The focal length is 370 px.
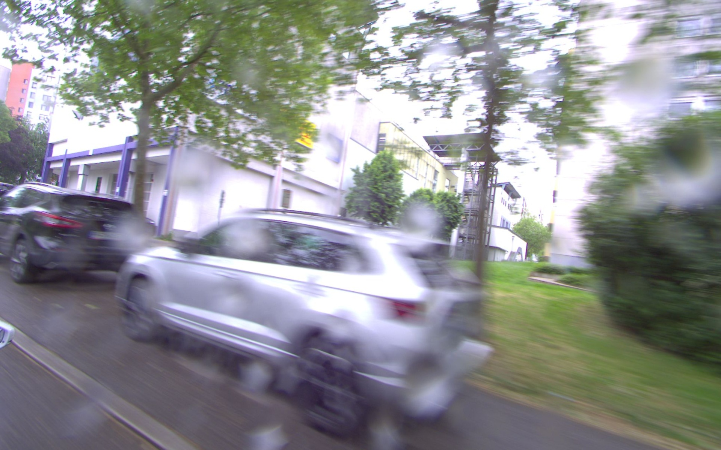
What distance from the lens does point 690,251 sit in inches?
308

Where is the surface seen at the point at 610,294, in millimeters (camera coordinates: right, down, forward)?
(6158, 1421, 9186)

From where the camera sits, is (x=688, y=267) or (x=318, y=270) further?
(x=688, y=267)

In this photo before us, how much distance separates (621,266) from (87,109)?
57.3ft

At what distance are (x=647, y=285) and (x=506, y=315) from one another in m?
3.01

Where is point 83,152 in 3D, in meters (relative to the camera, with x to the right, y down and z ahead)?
(-22.15, -6.31, 29.49)

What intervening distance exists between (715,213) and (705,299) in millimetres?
1749

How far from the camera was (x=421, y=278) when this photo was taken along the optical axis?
267 centimetres

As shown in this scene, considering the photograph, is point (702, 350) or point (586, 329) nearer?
point (702, 350)

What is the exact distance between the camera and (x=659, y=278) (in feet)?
28.5

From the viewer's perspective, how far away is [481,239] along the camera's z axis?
5599 millimetres

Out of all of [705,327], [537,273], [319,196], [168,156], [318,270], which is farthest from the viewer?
[319,196]

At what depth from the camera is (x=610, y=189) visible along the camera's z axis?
10696 mm

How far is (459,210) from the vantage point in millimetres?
44468

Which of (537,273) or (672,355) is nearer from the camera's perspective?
(672,355)

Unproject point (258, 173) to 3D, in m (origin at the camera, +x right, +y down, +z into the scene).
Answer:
(-6.90, -3.93, 24.72)

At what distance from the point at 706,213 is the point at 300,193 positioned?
77.8ft

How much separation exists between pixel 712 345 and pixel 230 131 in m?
16.5

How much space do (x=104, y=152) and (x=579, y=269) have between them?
110ft

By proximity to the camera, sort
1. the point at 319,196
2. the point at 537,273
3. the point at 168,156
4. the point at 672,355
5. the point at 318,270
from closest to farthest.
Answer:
the point at 318,270, the point at 672,355, the point at 168,156, the point at 537,273, the point at 319,196

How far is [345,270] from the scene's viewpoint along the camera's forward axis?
2.88 metres

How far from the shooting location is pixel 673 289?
26.1ft

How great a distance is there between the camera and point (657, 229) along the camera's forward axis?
350 inches
